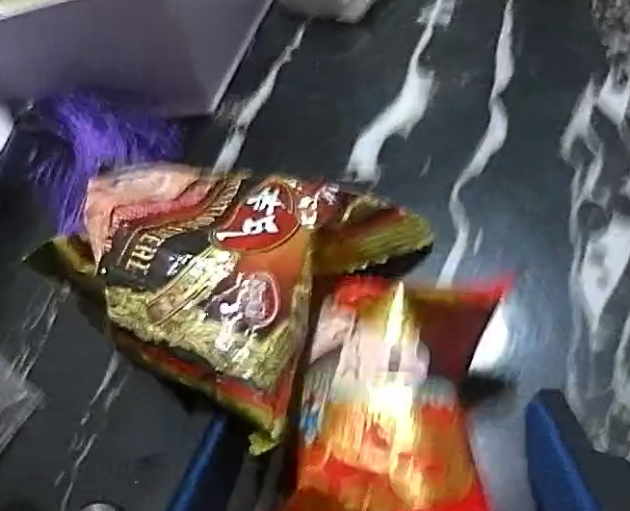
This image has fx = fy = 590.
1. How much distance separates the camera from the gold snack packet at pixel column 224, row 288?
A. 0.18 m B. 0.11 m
B. 0.11 m
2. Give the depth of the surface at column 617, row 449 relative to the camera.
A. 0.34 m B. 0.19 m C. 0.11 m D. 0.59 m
C. 0.11 m
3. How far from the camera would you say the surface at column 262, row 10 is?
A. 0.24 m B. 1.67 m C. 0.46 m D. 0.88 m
A. 0.24 m
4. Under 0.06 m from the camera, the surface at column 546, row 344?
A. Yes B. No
B. No
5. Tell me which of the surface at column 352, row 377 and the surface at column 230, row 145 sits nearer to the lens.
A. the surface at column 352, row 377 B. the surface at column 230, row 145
A. the surface at column 352, row 377
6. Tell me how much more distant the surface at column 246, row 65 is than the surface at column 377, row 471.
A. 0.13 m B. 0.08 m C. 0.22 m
A. 0.13 m
